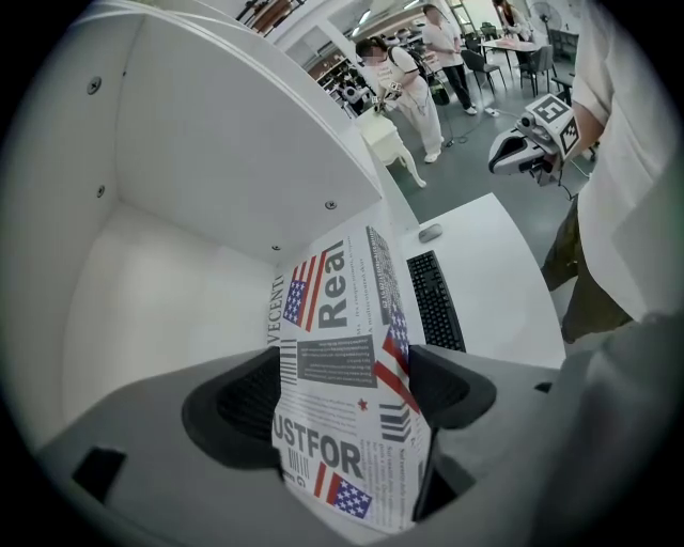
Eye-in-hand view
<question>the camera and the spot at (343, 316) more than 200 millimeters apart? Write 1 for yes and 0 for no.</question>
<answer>0</answer>
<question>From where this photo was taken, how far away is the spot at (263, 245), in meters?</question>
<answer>approx. 0.241 meters</answer>
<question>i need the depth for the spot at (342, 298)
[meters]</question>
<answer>approx. 0.132 meters</answer>
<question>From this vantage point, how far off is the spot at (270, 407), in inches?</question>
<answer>approx. 2.4 inches</answer>
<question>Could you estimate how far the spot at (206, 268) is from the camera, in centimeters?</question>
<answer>approx. 20.0 centimeters</answer>
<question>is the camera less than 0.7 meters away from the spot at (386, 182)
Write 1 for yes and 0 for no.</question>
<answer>1</answer>
